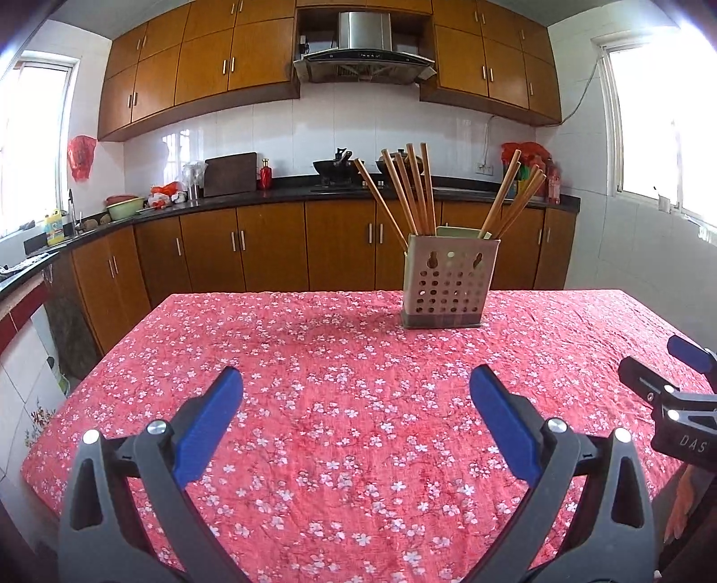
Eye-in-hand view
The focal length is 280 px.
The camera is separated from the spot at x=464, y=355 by 0.34 m.
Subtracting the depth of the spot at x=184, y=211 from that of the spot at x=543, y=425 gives -1.25 m.
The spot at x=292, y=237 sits 1.45 m from the camera.
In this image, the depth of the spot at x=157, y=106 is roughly 1.16 m.
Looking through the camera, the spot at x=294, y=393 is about 0.28 m away.
